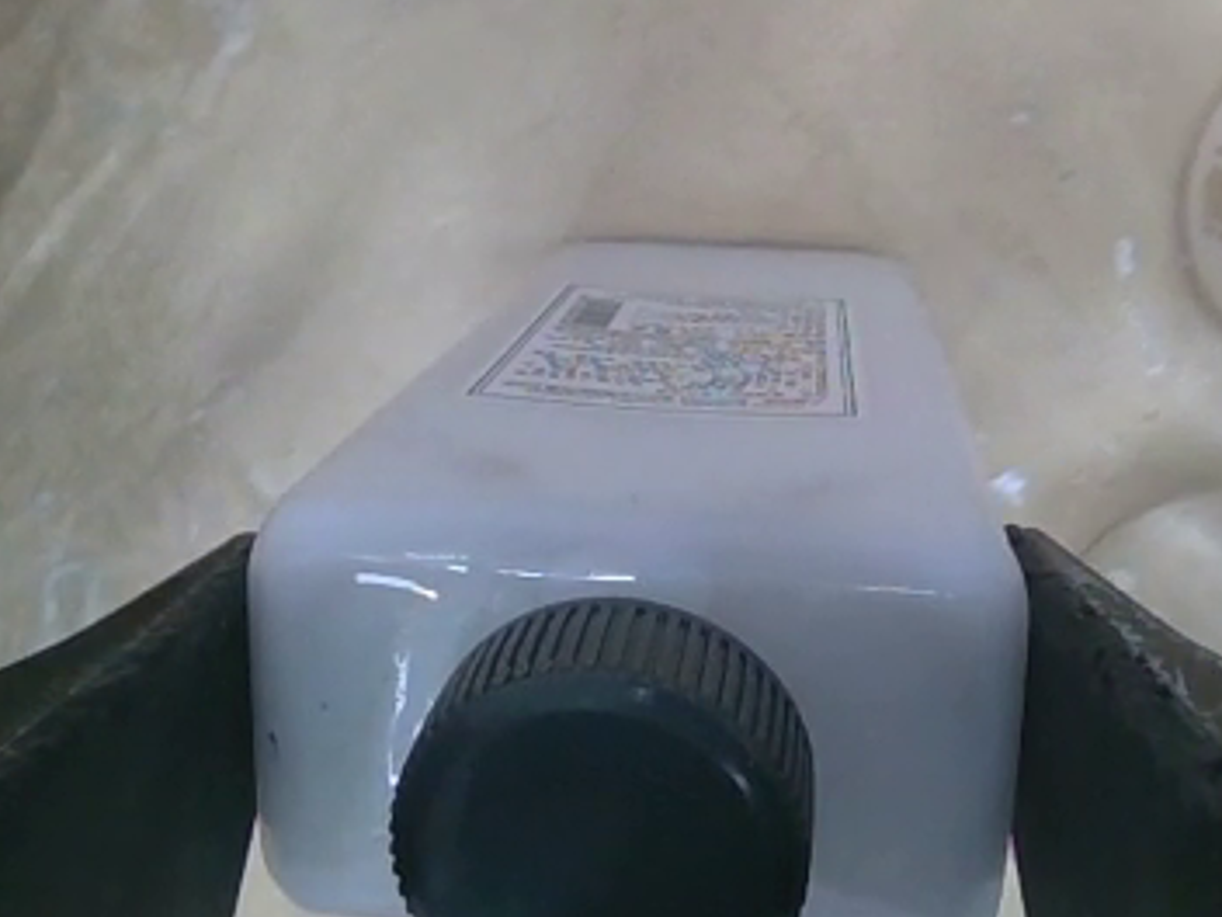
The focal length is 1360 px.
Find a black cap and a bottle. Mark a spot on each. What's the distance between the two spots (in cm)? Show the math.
Black cap: pixel (602, 821), depth ≈ 10.6 cm
Bottle: pixel (640, 623), depth ≈ 11.5 cm
Difference in the image plane ≈ 1.4 cm
Depth difference = 11.5 - 10.6 = 0.9 cm
Distance = √(difference in the image plane² + depth difference²) = √(1.4² + 0.9²) = 1.7 cm
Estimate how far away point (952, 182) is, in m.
0.280
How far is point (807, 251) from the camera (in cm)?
28.0
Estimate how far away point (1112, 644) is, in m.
0.107
